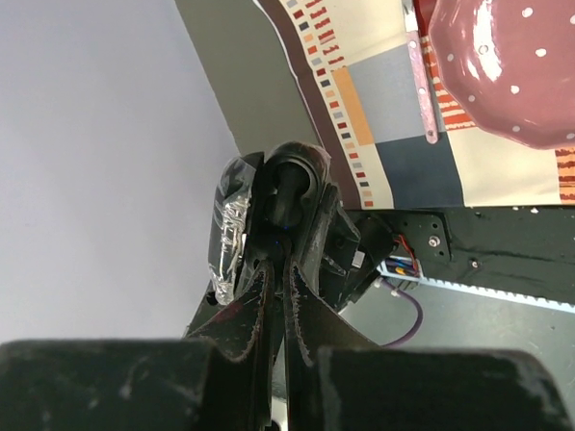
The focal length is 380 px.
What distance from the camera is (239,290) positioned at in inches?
6.12

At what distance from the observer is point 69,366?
3.3 cm

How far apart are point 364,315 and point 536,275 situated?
320mm

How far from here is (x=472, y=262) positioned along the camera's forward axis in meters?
0.45

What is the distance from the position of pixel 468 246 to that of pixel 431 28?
0.818 feet

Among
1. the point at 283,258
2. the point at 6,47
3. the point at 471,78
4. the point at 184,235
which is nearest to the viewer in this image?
the point at 283,258

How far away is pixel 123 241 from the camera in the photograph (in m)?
0.60

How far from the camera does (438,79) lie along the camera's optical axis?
367mm

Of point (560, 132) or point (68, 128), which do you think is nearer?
point (560, 132)

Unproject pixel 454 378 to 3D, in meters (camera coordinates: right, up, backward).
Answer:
(0.014, -0.014, -0.032)

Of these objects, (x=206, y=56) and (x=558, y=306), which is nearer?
(x=558, y=306)

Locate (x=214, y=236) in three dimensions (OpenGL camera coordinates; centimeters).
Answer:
(-2.8, -0.8, -14.3)

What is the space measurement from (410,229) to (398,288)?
125mm

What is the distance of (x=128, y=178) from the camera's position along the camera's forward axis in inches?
23.61

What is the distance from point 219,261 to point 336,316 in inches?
2.72

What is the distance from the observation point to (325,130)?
0.51 meters

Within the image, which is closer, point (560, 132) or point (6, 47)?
point (560, 132)

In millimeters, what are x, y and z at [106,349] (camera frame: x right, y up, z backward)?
(-16, -12, -34)

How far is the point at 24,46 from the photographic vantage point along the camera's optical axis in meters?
0.50

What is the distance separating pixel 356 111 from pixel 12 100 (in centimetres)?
44.9

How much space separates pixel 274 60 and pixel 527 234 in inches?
14.54

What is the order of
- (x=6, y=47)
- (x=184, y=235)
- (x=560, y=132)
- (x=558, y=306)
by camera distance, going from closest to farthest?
(x=560, y=132)
(x=558, y=306)
(x=6, y=47)
(x=184, y=235)

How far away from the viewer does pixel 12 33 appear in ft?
1.60
